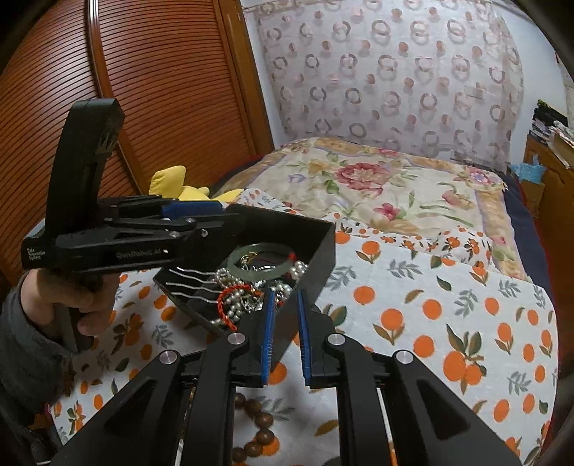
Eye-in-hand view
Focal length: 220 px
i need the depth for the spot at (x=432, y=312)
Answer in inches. 6.4 in, roughly.
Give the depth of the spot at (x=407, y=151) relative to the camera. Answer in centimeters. I'd say 159.2 cm.
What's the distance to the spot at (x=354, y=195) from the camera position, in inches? Estimated at 32.2 in.
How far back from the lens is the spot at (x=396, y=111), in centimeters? Somewhere near 141.3 cm.
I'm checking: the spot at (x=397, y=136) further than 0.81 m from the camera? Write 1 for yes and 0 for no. 1
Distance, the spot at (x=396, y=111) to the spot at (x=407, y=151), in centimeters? My estimate is 37.2 cm.
